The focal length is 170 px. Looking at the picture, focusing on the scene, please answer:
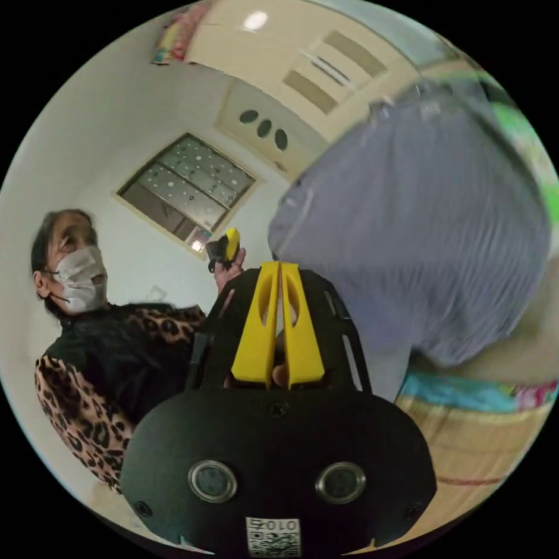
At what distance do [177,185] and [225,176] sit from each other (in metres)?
0.69

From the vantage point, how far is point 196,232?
6.384 feet

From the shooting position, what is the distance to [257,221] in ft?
7.45

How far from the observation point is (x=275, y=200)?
2.37 m

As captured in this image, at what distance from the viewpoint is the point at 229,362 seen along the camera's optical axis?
62mm

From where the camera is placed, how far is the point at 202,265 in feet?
6.22

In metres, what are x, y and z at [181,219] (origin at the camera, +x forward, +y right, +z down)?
(1.855, -1.252, -0.768)

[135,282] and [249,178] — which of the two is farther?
[249,178]

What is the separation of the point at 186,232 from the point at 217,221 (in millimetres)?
438

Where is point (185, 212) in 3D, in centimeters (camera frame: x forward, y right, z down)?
(189.0, -121.5, -88.2)

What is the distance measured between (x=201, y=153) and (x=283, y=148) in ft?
3.98

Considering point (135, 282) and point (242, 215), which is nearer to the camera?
point (135, 282)

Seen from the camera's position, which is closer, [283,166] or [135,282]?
[135,282]

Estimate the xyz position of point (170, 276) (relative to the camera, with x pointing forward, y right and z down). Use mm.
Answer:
(1745, -1283, -49)

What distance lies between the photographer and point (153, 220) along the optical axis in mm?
1639

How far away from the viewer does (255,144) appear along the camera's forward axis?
79.08 inches

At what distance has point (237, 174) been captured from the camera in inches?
85.29

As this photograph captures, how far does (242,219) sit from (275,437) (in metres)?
2.38

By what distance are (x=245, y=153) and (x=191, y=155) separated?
814 millimetres

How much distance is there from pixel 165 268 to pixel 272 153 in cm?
211.3

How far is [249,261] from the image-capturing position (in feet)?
7.15
